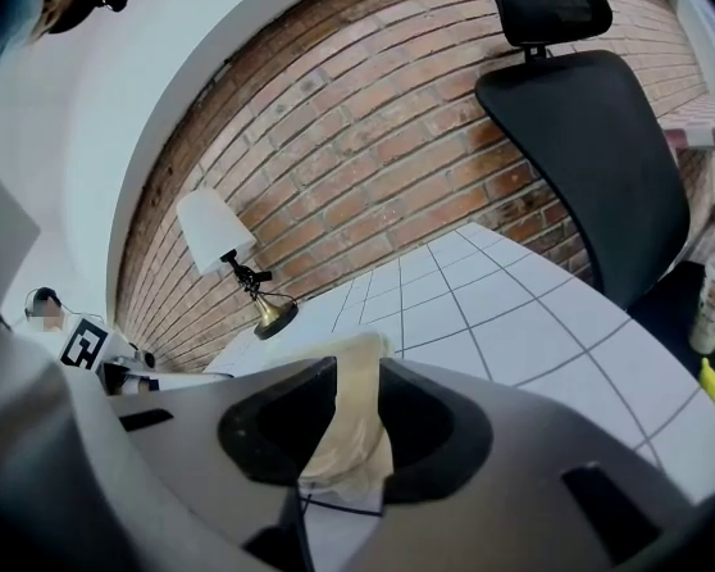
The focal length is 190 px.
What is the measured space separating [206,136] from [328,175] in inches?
16.29

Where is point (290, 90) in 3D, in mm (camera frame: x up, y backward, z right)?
(450, -308, -158)

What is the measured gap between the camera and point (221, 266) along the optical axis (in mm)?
431

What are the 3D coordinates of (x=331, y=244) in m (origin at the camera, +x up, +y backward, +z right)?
(0.104, -0.472, -0.066)

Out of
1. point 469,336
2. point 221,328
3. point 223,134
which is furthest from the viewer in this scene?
point 221,328

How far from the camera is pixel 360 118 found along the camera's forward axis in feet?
1.068

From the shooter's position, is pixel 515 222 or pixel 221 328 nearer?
pixel 515 222

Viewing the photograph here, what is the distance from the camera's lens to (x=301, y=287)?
549mm

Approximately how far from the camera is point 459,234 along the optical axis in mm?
350

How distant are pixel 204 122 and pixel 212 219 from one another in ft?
1.149

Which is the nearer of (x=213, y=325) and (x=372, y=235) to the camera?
(x=372, y=235)

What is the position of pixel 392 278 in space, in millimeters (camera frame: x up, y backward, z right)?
(13, -352, 65)

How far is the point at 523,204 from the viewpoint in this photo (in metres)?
0.341

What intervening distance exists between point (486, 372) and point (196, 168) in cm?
78.7

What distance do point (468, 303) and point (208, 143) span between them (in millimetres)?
725

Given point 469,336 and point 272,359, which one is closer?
point 469,336

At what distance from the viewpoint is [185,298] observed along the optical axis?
0.708m

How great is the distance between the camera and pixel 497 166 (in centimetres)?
31.8

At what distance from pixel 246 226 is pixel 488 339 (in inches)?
23.16

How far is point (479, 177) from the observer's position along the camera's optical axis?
1.112ft

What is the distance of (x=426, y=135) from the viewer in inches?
12.65

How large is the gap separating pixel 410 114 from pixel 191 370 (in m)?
1.763

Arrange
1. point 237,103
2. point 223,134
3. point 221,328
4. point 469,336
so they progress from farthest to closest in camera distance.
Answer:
point 221,328
point 223,134
point 237,103
point 469,336
